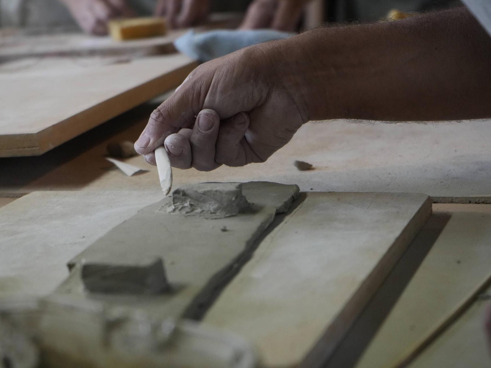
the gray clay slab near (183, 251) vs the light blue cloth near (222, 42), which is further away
light blue cloth
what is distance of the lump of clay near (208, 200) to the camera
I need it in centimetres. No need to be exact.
63
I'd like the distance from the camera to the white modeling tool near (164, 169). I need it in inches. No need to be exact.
27
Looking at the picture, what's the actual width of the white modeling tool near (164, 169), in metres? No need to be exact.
0.01
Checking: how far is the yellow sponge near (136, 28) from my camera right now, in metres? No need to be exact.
1.31
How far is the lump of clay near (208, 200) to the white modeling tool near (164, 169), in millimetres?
66
